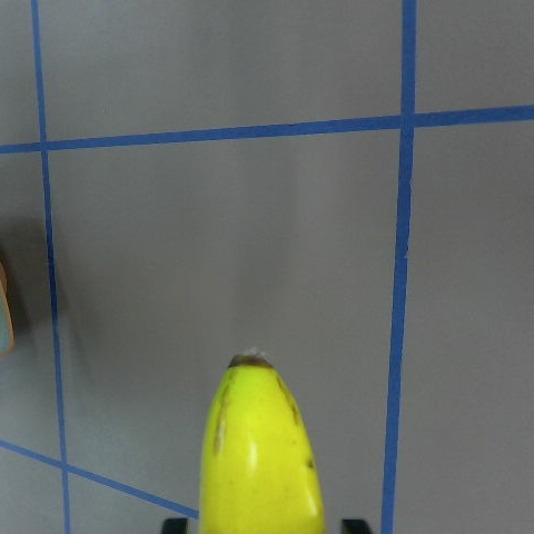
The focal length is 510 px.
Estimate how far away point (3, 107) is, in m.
0.617
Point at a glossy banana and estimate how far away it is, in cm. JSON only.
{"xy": [259, 488], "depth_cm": 15.3}
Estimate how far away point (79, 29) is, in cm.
54.0
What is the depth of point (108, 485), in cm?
61.9
